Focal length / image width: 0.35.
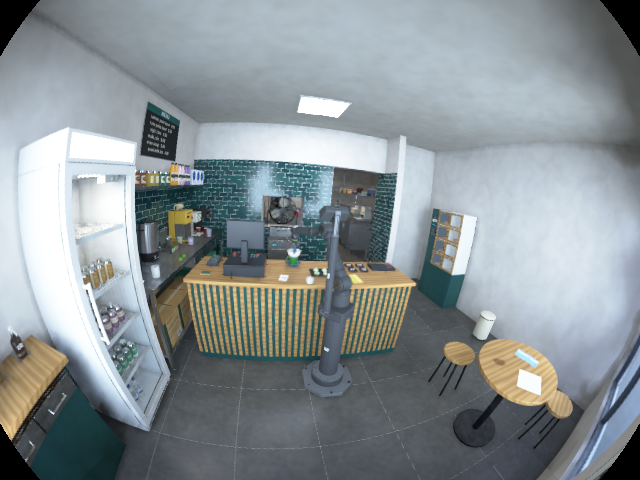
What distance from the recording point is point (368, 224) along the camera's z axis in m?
5.954

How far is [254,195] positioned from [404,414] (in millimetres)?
3640

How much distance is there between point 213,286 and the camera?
1.686 m

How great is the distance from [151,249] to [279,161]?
97.27 inches

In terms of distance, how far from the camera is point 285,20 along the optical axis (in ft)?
2.861

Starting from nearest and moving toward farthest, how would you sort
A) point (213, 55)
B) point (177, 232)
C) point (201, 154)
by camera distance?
1. point (213, 55)
2. point (177, 232)
3. point (201, 154)

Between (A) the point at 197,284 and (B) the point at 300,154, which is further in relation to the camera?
(B) the point at 300,154

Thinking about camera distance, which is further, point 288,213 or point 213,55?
point 288,213

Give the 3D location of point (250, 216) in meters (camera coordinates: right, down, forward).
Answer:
(-1.193, -0.403, 3.677)

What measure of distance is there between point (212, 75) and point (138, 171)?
1.126m

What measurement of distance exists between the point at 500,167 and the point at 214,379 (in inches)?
172.60

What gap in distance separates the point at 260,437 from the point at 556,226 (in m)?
3.606

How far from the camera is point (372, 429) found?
1251mm

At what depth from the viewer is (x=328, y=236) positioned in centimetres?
162.4

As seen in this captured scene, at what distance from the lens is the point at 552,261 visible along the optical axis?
5.198ft

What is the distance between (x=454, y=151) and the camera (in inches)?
133.06

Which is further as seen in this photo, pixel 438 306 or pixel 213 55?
pixel 438 306

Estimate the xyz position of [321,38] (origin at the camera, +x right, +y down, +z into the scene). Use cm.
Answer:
(1.0, -136.7, 107.0)

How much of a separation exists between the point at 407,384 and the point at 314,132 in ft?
12.555

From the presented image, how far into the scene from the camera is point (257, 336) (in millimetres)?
1867

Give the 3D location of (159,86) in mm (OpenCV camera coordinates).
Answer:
(-1697, -1623, 1511)

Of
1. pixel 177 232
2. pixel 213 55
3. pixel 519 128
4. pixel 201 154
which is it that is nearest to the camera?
pixel 213 55

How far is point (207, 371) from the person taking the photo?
5.446ft
